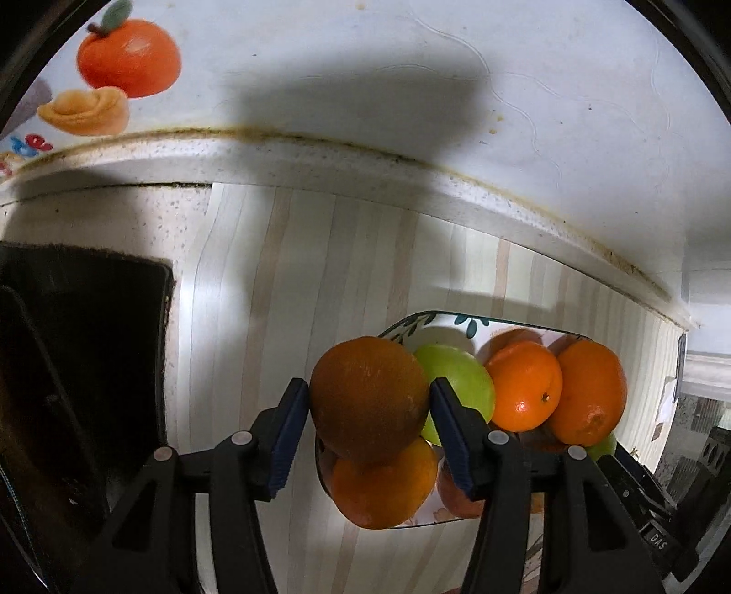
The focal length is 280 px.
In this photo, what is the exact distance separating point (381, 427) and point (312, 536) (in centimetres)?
16.9

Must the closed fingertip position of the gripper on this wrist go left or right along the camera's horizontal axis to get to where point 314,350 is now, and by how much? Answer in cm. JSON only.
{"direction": "left", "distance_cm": 3.3}

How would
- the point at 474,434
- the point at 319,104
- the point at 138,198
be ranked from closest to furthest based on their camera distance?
the point at 474,434 → the point at 319,104 → the point at 138,198

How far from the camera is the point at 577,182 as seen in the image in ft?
0.370

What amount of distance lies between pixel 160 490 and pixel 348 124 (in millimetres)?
161

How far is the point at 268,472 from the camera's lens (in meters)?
0.065

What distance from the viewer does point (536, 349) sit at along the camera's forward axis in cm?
15.3

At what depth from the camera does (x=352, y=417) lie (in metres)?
0.099

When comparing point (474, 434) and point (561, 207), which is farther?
point (561, 207)

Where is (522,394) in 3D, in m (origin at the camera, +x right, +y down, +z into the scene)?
(0.094, 0.052, 0.145)

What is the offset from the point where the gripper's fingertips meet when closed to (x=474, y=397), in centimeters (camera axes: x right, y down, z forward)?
(5.7, 1.2, 0.4)

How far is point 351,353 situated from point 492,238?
0.506 feet

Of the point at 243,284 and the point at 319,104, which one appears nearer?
the point at 319,104

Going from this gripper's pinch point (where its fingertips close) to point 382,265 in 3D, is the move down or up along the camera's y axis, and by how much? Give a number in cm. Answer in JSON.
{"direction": "up", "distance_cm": 6.3}

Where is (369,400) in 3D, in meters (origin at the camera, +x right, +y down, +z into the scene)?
(0.001, 0.034, 0.099)

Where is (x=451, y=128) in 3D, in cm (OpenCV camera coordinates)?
(3.8, -8.3, 10.6)

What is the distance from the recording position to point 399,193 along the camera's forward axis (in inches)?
6.30

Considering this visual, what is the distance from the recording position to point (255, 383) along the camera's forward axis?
16.5 cm

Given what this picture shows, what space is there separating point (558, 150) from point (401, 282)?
0.416 ft

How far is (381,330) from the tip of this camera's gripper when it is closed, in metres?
0.056

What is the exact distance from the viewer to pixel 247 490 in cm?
5.6

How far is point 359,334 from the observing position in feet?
0.587

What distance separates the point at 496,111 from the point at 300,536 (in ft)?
0.997

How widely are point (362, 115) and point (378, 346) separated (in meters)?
0.105

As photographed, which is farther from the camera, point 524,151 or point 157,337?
point 157,337

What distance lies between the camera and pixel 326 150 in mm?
133

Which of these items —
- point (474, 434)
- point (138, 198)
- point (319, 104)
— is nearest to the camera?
point (474, 434)
